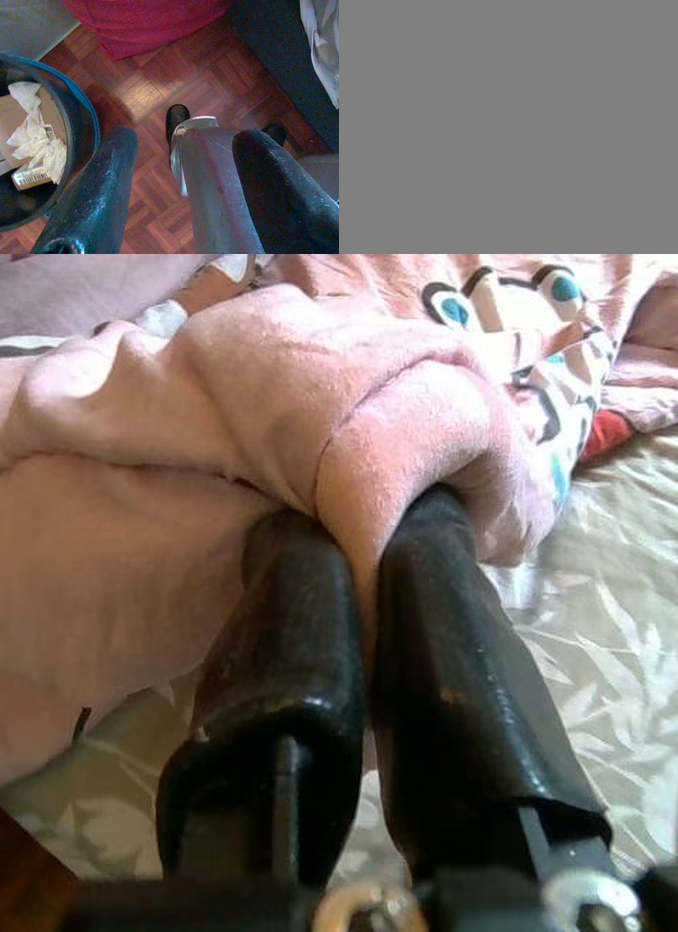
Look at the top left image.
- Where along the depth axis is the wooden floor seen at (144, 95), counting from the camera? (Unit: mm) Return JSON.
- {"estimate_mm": 616}
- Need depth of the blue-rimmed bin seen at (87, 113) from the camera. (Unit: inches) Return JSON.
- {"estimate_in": 17.3}
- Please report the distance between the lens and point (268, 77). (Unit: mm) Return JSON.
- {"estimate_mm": 604}
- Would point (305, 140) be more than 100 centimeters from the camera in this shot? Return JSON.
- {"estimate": false}
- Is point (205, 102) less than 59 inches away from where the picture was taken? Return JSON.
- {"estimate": true}
